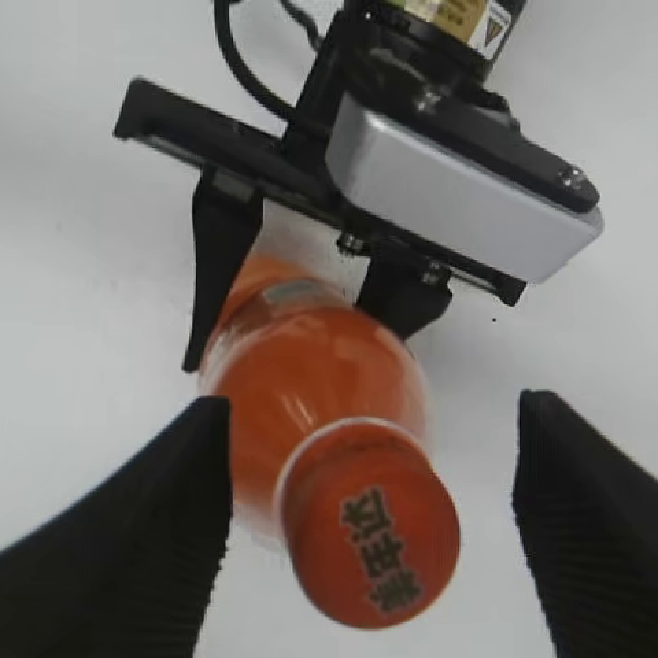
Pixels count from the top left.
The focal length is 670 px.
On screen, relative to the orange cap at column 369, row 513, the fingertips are higher.
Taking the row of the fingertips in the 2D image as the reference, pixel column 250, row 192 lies above it.
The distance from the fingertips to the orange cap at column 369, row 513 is 1.6 cm.
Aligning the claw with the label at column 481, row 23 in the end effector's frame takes 3.4 cm right and 6.6 cm up.
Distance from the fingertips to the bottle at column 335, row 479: 1.5 cm.
